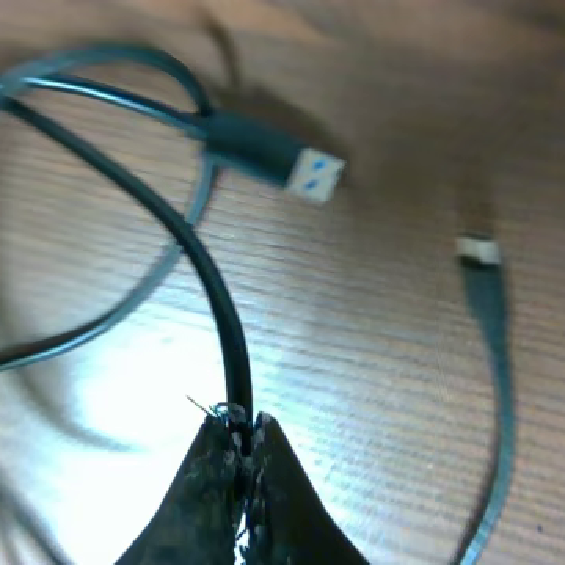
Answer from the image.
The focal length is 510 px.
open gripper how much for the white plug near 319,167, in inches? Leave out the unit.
0.6
